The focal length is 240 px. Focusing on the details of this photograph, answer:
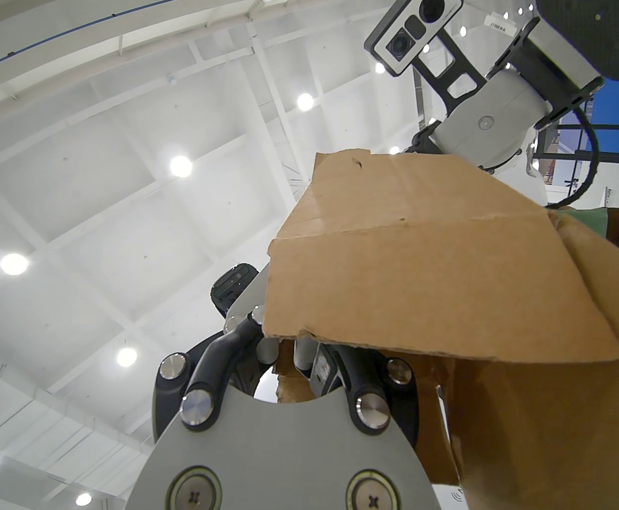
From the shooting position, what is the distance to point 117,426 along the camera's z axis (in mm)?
4174

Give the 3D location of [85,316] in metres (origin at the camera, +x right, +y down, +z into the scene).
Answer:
(-3.542, 0.985, 3.389)

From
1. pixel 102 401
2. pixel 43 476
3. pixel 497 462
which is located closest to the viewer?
pixel 497 462

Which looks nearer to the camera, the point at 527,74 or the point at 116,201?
the point at 527,74

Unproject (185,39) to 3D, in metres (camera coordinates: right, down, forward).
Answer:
(-1.583, -2.728, 2.701)

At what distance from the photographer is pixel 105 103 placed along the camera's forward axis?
2667 mm

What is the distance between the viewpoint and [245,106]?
3063 mm

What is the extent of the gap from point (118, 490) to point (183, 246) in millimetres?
4981

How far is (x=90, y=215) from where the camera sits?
3.04 m

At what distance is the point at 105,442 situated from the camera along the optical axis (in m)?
3.78

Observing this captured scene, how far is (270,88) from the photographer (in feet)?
10.16

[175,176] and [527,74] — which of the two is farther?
[175,176]

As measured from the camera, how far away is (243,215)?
3.59 metres

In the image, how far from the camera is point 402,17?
157mm

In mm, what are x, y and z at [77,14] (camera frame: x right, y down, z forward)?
(-2717, -2855, 2213)

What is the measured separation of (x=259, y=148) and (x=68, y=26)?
262.1 centimetres

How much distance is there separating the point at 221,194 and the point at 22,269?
2.80m

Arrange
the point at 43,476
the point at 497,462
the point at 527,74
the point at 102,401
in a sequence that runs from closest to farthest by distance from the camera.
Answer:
1. the point at 497,462
2. the point at 527,74
3. the point at 43,476
4. the point at 102,401

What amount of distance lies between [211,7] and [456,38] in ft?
13.14

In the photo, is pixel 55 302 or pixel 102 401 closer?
pixel 55 302

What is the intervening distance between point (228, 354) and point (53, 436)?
215.17 inches

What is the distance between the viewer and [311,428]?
2.25 inches

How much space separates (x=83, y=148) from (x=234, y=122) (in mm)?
2002
